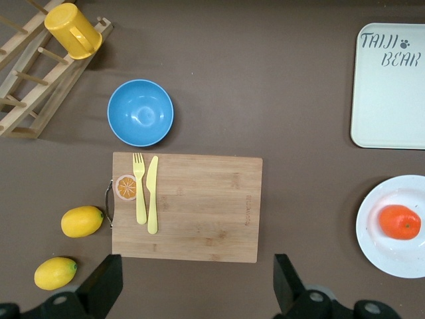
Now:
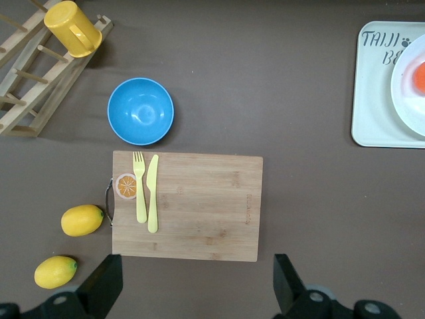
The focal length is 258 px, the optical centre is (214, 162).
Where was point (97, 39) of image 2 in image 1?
[97, 41]
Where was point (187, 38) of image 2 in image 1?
[187, 40]
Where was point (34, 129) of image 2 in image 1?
[34, 130]
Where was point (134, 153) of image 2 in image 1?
[134, 154]
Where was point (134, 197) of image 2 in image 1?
[134, 198]
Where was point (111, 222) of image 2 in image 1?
[111, 224]
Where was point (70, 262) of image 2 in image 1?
[70, 263]
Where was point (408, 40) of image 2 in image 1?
[406, 41]
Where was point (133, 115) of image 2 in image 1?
[132, 116]
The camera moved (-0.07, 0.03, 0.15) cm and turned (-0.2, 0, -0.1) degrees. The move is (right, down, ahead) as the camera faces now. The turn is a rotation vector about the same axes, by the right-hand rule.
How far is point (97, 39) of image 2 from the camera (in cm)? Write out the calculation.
Same point in image 1: (97, 41)
Lens distortion: small
With the camera's turn undone = (97, 41) rotated by (0.2, 0, 0.1) degrees = (97, 40)
Disparity in y = 40 - 39 = 1 px, too small to triangulate
Depth ≈ 49.7 cm
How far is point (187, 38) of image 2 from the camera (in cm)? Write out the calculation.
Same point in image 1: (187, 40)
Lens distortion: small
With the camera's turn undone = (187, 40) rotated by (0.2, 0, 0.1) degrees = (187, 39)
Disparity in y = 39 - 38 = 1 px, too small to triangulate
Depth ≈ 55.7 cm
